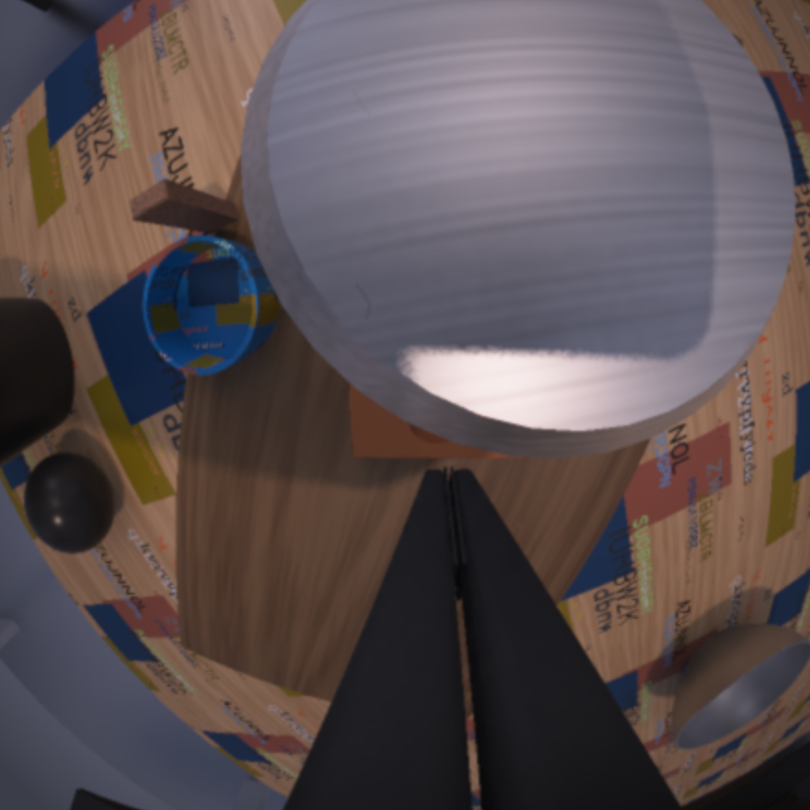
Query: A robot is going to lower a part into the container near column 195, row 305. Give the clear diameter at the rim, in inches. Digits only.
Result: 1.9
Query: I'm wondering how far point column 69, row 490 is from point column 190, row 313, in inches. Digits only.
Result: 4.4
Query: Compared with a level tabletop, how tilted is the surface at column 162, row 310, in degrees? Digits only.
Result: 88
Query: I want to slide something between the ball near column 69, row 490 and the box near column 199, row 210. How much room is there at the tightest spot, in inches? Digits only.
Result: 5.3
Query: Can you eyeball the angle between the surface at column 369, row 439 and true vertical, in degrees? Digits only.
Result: 90
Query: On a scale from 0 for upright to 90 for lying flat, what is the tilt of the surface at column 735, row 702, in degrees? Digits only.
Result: 26
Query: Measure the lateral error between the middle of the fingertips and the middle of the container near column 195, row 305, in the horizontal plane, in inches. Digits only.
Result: 4.0
